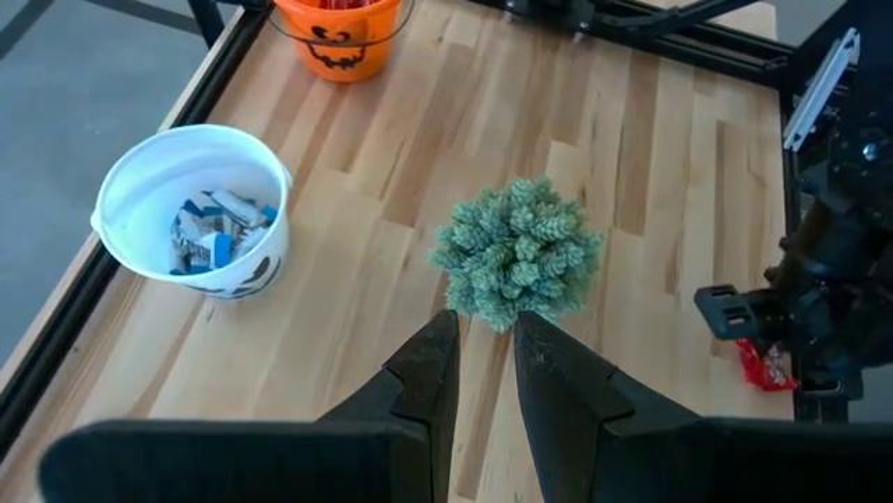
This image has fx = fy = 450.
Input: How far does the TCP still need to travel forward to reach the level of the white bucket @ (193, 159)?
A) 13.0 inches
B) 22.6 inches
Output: A)
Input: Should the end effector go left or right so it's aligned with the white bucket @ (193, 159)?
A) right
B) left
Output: B)
